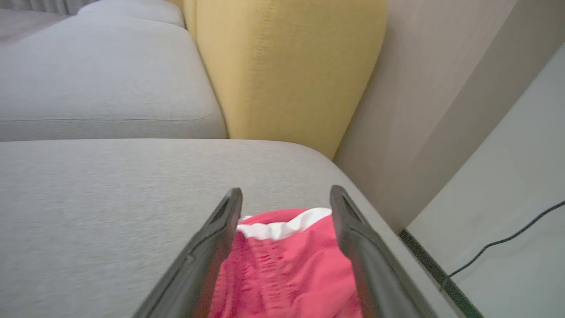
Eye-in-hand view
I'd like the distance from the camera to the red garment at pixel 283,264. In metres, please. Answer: 0.171
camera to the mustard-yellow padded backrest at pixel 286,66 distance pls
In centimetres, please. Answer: 41.5
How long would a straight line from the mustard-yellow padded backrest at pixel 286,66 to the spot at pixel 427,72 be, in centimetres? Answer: 26.8
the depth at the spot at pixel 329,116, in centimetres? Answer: 52.3
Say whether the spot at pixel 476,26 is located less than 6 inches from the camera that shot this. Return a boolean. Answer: false
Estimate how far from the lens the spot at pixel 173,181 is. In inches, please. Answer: 10.5
